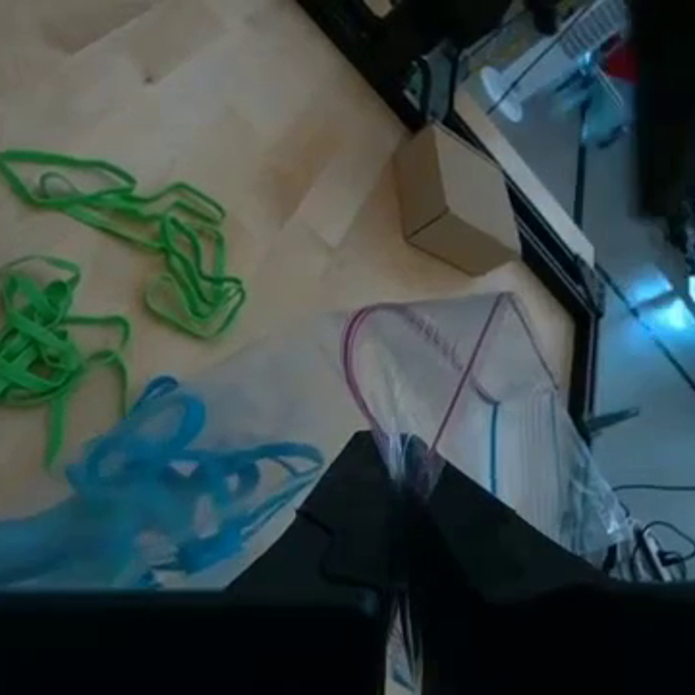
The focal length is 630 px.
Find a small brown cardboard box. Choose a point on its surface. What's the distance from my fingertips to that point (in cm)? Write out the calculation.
Where the fingertips would meet: pixel (382, 457), depth ≈ 10.9 cm
Small brown cardboard box: pixel (458, 224), depth ≈ 53.5 cm
Forward = object depth − fingertip depth = 53.5 − 10.9 = 42.6 cm
Right of the fingertips ≈ 10.6 cm
Down from the fingertips ≈ -12.5 cm
Distance = √(forward² + right² + down²) = √(42.6² + 10.6² + (-12.5)²) = 45.6 cm
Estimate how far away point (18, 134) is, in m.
0.34
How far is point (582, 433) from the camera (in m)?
0.60
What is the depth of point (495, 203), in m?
0.58
